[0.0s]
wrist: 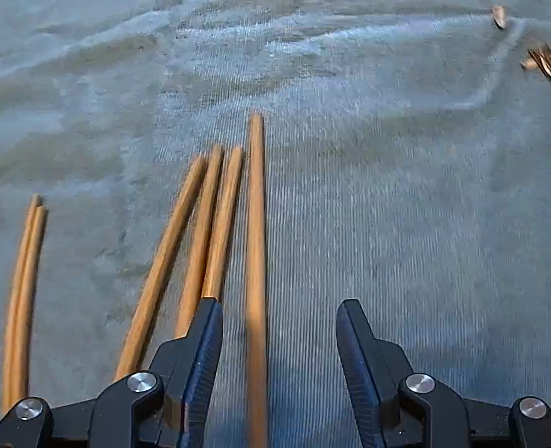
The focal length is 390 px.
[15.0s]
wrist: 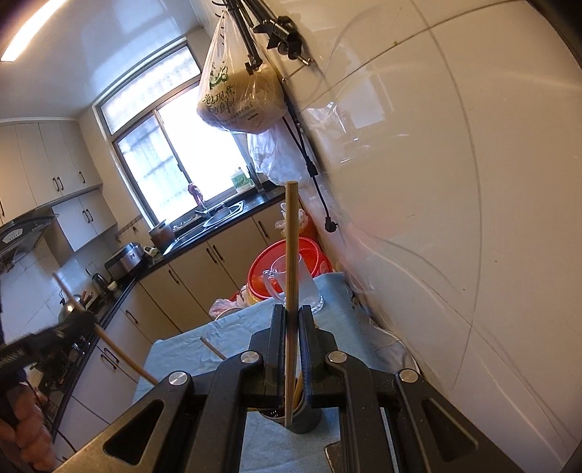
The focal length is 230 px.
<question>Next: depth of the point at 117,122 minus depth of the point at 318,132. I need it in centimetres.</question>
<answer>Around 122.1 cm.</answer>
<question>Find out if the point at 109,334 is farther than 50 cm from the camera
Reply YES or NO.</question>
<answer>YES.</answer>
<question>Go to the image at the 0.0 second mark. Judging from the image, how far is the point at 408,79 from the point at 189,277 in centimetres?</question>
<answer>Around 14.0 cm.</answer>
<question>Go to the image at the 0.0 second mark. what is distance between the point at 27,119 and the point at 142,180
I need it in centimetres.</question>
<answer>Around 11.3 cm.</answer>
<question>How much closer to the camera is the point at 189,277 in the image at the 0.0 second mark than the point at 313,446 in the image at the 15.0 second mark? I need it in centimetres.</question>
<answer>10.4 cm.</answer>
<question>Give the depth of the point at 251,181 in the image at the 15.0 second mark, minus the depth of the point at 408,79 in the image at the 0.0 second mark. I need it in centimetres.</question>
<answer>186.6 cm.</answer>
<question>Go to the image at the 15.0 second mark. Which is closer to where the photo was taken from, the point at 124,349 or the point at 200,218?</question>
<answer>The point at 124,349.</answer>
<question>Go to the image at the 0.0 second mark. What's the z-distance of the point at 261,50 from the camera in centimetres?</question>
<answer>Around 19.3 cm.</answer>
